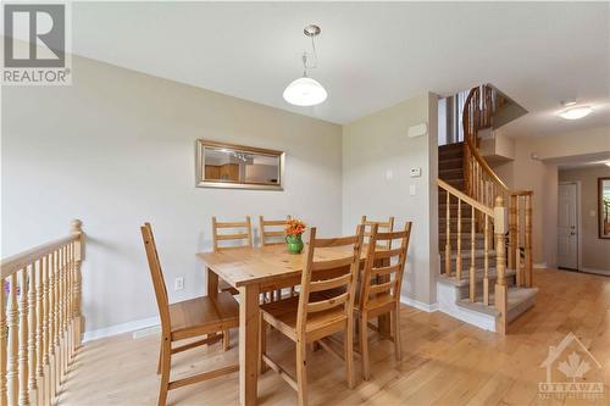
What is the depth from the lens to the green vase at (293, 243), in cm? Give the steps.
Edges: (294, 234), (294, 254)
Physical size across the line of sight ~ 16.0 cm
Size in the image = 254 - 234 = 20 px
Focal length ~ 260 px
Distance from the camera = focal length * physical size / size in the image = 260 * 16.0 / 20 = 208.0 cm
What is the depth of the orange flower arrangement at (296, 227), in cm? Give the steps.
Edges: (285, 225), (306, 225)
Physical size across the line of sight ~ 16.8 cm
Size in the image = 306 - 285 = 21 px
Distance from the camera = focal length * physical size / size in the image = 260 * 16.8 / 21 = 208.0 cm
